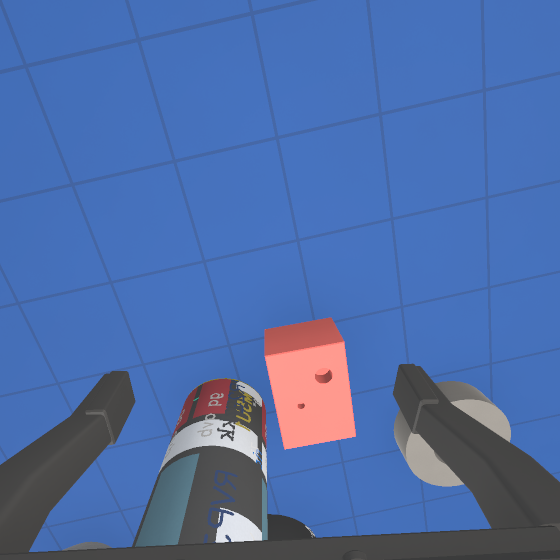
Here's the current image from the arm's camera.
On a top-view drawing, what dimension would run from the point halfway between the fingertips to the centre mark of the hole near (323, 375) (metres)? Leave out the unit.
0.037
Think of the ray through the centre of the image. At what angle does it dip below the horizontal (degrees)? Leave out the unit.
74
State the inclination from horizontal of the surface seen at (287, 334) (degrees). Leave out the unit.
90
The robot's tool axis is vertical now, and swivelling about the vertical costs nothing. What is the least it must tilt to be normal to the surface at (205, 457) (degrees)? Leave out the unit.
90
